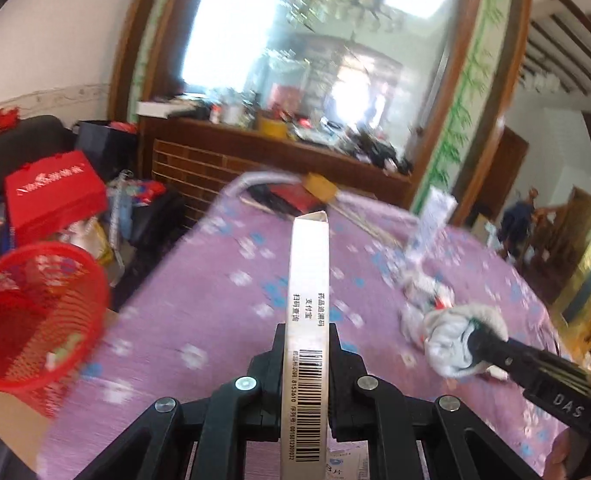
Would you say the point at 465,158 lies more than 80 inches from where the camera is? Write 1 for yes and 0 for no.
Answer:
0
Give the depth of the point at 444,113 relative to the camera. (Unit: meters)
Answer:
Approximately 0.802 meters.
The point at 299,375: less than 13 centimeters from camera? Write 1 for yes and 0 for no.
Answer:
1
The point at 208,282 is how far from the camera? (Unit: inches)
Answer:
Approximately 12.5 inches.
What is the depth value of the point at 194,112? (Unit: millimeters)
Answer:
Approximately 950 millimeters.
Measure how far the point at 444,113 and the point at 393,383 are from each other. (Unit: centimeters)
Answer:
Approximately 95.8 centimeters.
